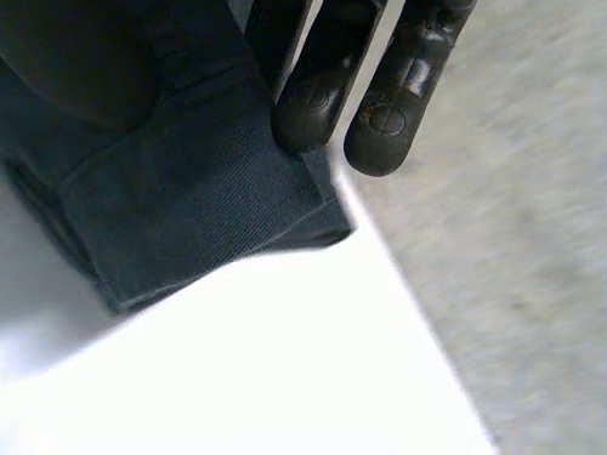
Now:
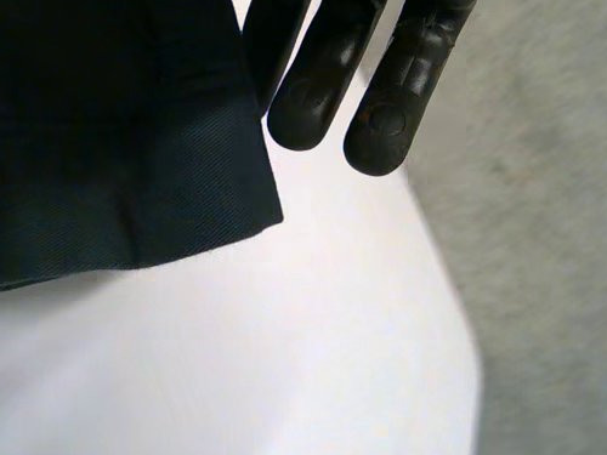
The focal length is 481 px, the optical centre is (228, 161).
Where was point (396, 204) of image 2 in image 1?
[419, 350]
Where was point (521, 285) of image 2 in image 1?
[567, 438]
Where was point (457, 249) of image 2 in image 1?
[487, 396]
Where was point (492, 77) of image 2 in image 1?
[499, 211]
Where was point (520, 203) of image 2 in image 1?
[548, 342]
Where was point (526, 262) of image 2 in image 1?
[567, 410]
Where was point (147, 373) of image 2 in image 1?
out of view
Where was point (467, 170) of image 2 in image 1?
[487, 308]
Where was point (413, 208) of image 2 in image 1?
[435, 351]
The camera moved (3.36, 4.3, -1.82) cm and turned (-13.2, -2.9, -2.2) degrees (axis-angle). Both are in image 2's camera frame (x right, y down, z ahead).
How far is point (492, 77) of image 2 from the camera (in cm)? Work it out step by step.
Match in image 1: (499, 211)
Lens distortion: small
Corrected for the turn = (499, 211) rotated by (13.2, 2.9, 2.2) degrees = (532, 111)
Parallax in x = 532 - 492 = 40 px
Pixels from centre = 532 - 228 = 304 px
Depth = (focal length * move right - pixels from centre * move ahead) / parallax = (481 * 3.36 - 304 * (-1.82)) / 40 = (1616.16 - (-553.28)) / 40 = 2169.44 / 40 = 54.2 cm
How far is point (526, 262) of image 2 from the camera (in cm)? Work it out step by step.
Match in image 1: (567, 410)
Lens distortion: small
Corrected for the turn = (567, 410) rotated by (13.2, 2.9, 2.2) degrees = (565, 301)
Parallax in x = 565 - 526 = 39 px
Pixels from centre = 565 - 228 = 337 px
Depth = (focal length * move right - pixels from centre * move ahead) / parallax = (481 * 3.36 - 337 * (-1.82)) / 39 = (1616.16 - (-613.34)) / 39 = 2229.5 / 39 = 57.2 cm
